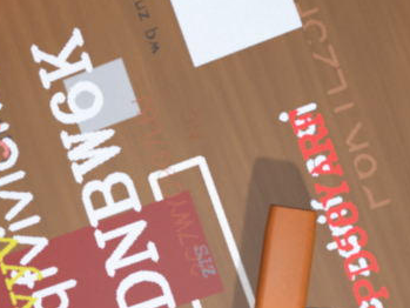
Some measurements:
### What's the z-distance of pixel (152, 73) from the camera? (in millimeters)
Estimated at 206 mm.

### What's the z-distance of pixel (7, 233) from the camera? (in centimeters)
About 20.8 cm from the camera.

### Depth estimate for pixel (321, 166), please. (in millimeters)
Roughly 201 mm.

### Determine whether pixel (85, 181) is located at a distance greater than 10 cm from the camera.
yes

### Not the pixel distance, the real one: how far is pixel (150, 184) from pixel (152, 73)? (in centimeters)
About 2.7 cm apart.

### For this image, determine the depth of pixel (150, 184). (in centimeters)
It's roughly 20.5 cm from the lens.

